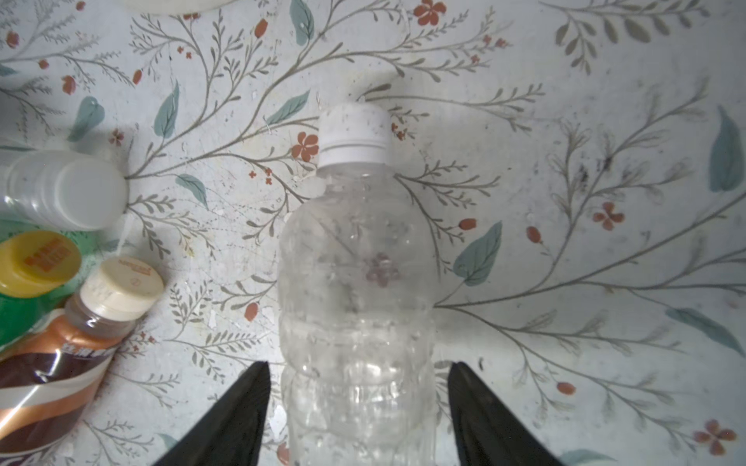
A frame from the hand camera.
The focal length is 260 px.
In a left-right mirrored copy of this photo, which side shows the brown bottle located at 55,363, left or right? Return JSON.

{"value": "right"}

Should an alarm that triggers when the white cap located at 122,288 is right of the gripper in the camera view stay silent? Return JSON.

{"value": "yes"}

